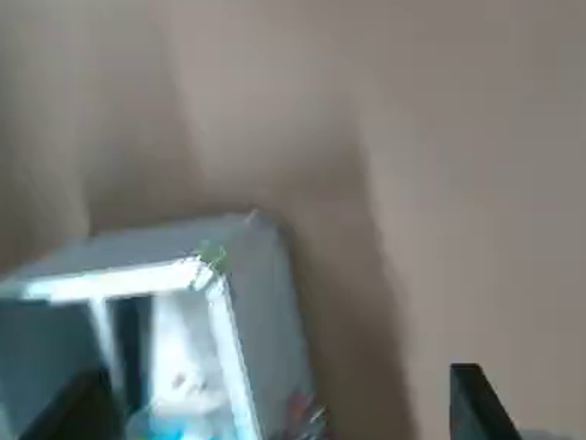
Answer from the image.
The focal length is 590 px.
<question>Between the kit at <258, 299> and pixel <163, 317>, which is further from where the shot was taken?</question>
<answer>That's pixel <163, 317>.</answer>
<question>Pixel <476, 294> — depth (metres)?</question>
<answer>Somewhere near 0.384 metres.</answer>
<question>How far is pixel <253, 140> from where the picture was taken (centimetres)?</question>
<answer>Its depth is about 39.2 centimetres.</answer>
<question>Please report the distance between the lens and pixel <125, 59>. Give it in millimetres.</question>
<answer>Somewhere near 399 millimetres.</answer>
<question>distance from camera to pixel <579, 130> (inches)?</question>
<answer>The depth is 13.5 inches.</answer>
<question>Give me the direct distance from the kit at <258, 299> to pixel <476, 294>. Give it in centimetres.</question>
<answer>Approximately 14.7 centimetres.</answer>
